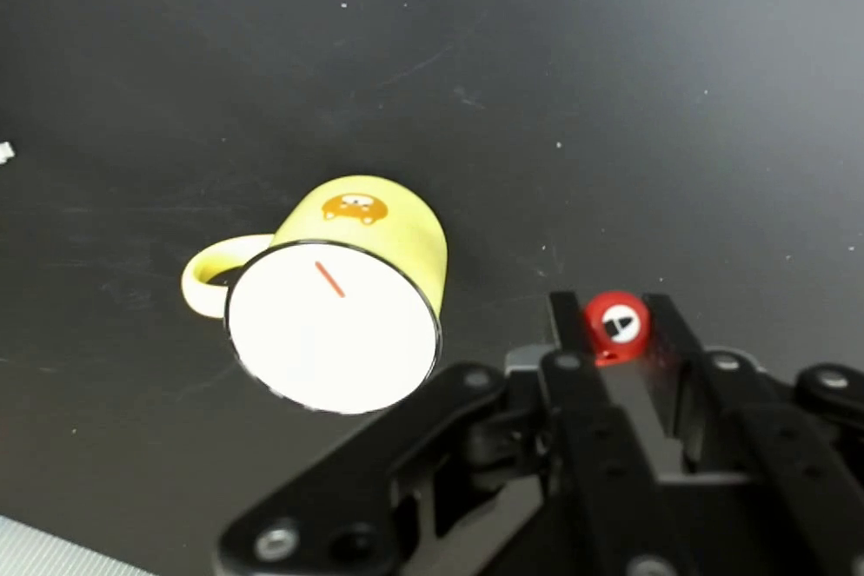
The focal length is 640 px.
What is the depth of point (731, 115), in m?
0.31
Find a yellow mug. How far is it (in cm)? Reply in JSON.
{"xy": [327, 307], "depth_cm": 27.4}
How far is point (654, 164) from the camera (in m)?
0.33
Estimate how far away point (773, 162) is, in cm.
32.5
